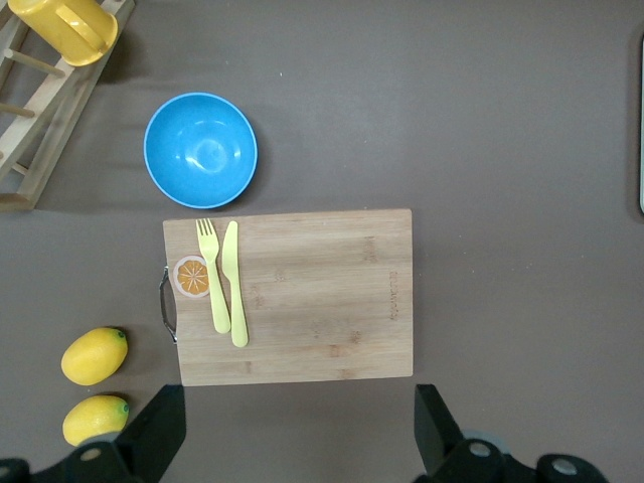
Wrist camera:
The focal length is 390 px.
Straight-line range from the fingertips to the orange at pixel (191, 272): 40 cm.
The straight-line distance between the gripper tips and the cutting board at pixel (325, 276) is 36 cm.
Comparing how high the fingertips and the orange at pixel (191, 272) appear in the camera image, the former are lower.
